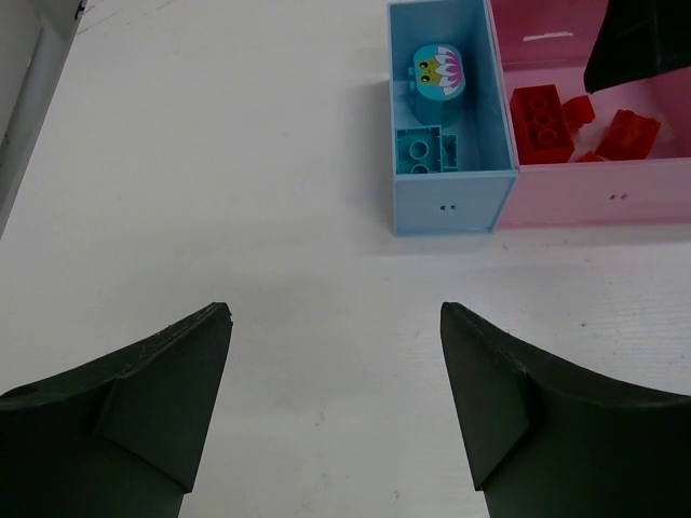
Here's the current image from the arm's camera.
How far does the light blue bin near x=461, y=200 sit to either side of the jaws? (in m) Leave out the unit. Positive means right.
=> +0.080
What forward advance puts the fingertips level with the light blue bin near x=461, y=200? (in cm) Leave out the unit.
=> 12.4
